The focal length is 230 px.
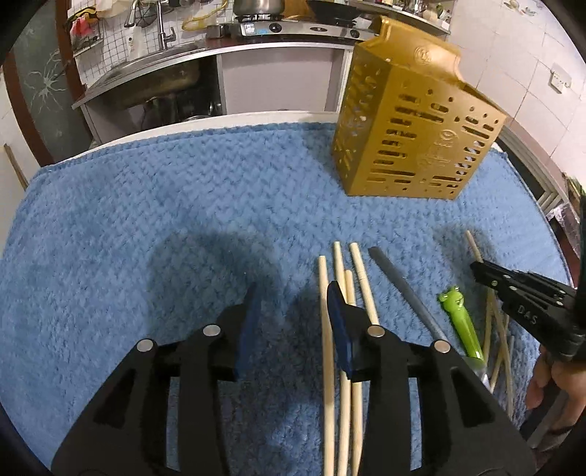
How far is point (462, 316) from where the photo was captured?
5.40 inches

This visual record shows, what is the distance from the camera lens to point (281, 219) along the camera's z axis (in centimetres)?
18.6

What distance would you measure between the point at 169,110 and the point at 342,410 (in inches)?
51.70

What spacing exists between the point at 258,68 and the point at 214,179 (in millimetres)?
865

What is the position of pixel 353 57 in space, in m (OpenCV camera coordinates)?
(0.054, -0.154, 0.148)

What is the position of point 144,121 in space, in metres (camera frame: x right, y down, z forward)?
(-0.935, -0.707, 1.076)

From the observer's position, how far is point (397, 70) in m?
0.105

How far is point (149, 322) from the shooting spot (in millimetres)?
131

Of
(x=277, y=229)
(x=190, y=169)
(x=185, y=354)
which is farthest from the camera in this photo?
(x=190, y=169)

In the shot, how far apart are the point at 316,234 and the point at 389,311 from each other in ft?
0.275

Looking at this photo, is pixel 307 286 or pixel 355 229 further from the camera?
pixel 355 229

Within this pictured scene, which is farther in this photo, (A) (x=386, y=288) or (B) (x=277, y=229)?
(B) (x=277, y=229)

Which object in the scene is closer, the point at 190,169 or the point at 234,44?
the point at 190,169

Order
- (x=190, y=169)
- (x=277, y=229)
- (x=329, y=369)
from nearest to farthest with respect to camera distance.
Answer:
(x=329, y=369), (x=277, y=229), (x=190, y=169)

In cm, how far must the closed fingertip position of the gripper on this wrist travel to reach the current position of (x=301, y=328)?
3.0

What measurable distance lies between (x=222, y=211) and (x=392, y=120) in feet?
0.511

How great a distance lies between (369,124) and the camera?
149mm

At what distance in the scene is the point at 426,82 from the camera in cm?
10.9

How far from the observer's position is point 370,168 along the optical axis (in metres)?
0.181

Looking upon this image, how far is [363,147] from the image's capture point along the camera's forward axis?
0.165 meters

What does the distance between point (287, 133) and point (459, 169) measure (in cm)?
20.2

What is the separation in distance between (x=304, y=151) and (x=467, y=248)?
0.210m

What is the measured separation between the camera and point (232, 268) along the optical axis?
0.524ft

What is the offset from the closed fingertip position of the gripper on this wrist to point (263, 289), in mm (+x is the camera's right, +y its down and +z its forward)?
(-20, 4, 23)

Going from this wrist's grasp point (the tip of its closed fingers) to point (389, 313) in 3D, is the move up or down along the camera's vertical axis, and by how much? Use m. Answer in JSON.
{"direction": "down", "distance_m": 0.024}

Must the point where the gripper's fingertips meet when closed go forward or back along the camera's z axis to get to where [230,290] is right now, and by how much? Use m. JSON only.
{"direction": "forward", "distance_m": 0.020}

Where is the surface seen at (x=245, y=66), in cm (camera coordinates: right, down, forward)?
(-19.4, -69.5, 73.8)
